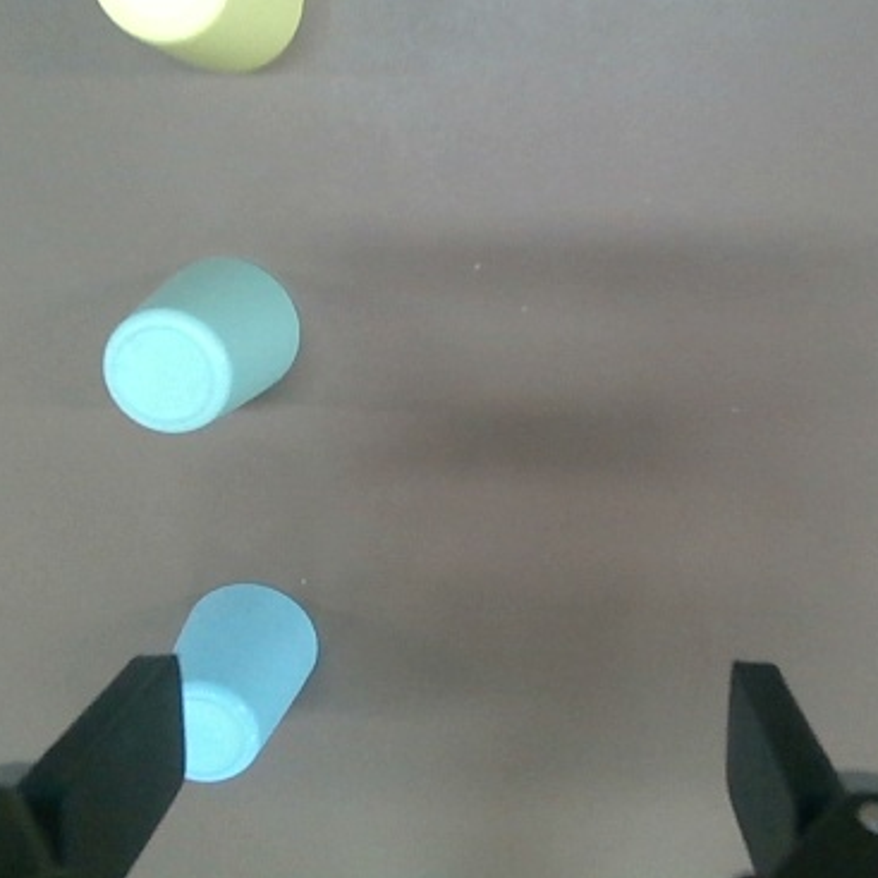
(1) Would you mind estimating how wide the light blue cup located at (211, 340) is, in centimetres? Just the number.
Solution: 6.4
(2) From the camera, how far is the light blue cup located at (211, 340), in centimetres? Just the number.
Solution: 39.4
